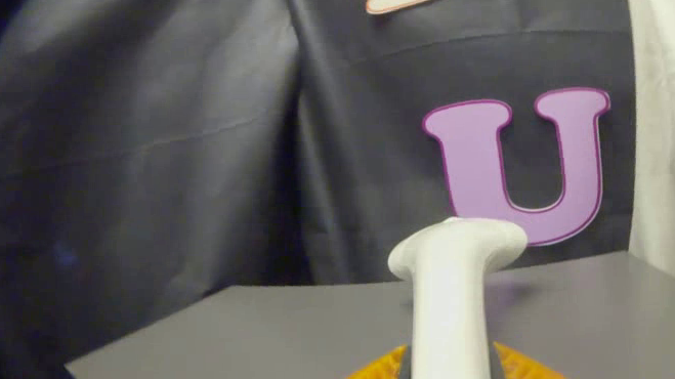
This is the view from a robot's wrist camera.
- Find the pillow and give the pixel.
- The camera can't see the pillow from here.
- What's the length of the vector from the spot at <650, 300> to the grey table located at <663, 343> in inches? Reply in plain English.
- Measured in 3D, the distance from the spot at <650, 300> to the grey table located at <663, 343> is 2.5 inches.
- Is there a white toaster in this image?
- No
